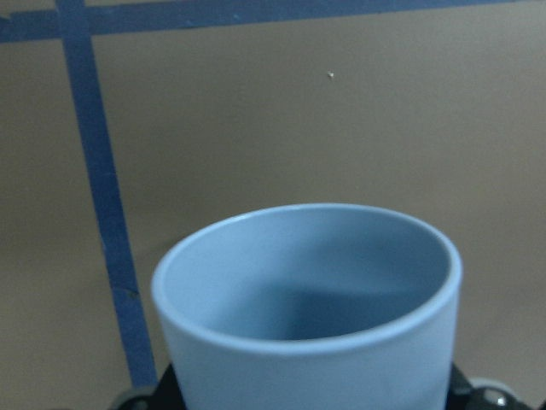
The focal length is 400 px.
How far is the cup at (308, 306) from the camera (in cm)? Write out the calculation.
Real span ~ 12.2 cm
Edge pixels: (156, 306), (456, 306)
Apparent span = 456 - 156 = 300 px
Distance = focal length * real span / apparent span = 400 * 12.2 / 300 = 16.3 cm
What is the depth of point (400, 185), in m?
0.171
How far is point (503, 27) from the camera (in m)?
0.172
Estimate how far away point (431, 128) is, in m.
0.171
